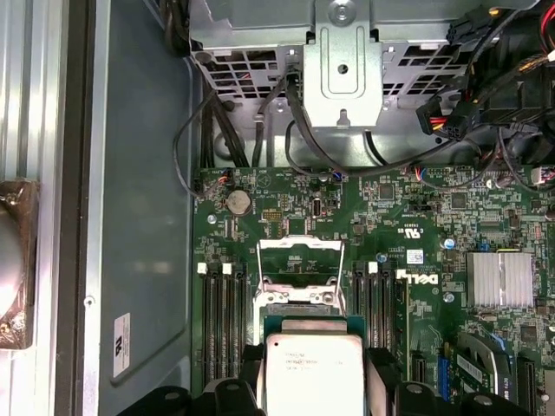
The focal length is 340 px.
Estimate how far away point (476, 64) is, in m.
0.211
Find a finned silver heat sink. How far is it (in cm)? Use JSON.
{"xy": [499, 280], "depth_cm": 26.2}
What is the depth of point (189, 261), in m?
0.289
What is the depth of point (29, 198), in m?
0.323
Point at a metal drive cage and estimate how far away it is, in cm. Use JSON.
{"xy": [342, 61], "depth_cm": 20.9}
